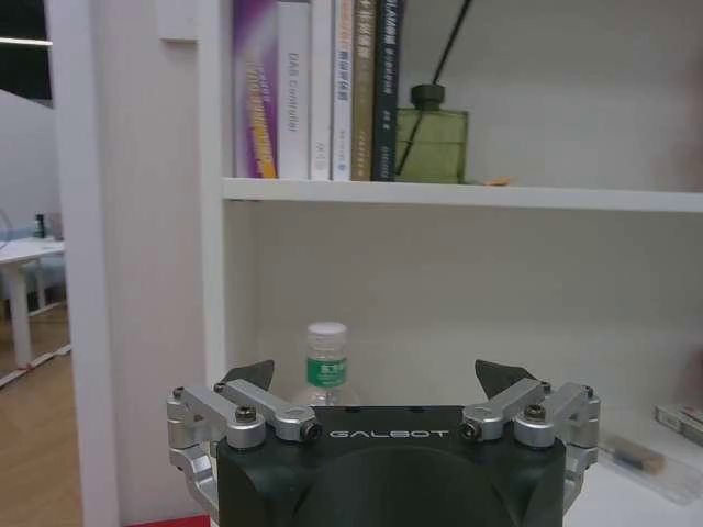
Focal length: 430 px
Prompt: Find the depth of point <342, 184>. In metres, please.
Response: 0.380 m

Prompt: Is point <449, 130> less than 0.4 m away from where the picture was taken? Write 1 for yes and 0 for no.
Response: 0

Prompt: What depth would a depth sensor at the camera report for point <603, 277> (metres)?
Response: 0.679 m

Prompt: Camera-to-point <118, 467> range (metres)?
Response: 0.648 m

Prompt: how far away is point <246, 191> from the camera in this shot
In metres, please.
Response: 0.373 m

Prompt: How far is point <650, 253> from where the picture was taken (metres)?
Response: 0.679 m

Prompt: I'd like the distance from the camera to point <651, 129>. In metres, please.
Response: 0.647 m

